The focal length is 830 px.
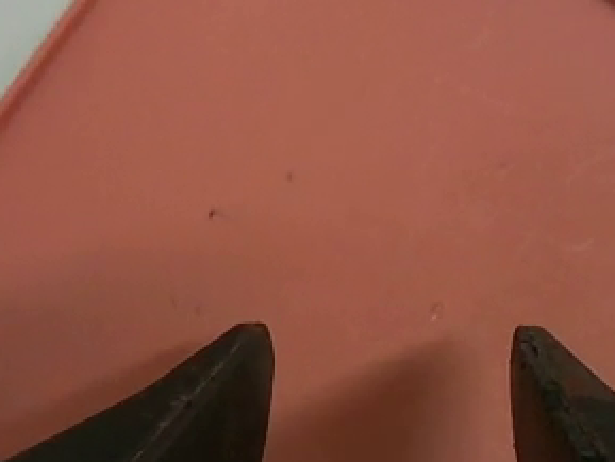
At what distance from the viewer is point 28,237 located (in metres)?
0.180

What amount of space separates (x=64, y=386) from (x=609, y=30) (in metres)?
0.141

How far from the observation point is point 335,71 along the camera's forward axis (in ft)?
0.598

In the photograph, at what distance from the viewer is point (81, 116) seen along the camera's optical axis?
182 mm

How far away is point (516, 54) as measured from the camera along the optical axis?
18.2 cm

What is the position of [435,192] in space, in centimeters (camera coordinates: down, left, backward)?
(-0.8, -2.8, -18.0)

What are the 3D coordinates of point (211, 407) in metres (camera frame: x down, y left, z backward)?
(0.023, 0.012, -0.111)

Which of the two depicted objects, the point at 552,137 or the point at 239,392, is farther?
the point at 552,137

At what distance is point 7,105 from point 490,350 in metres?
0.113

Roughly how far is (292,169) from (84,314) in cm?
5.2

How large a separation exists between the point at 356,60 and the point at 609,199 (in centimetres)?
6.4

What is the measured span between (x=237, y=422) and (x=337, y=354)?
2.15 inches

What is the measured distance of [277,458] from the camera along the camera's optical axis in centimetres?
17.5

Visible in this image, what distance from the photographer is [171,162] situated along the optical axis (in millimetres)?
181

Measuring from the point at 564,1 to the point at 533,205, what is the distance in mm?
47

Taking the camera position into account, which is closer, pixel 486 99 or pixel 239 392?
pixel 239 392

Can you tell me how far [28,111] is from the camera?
0.597ft

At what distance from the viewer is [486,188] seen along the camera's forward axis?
0.590ft

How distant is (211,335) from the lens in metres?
0.178

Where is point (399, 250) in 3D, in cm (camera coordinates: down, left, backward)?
(0.4, -2.0, -17.9)
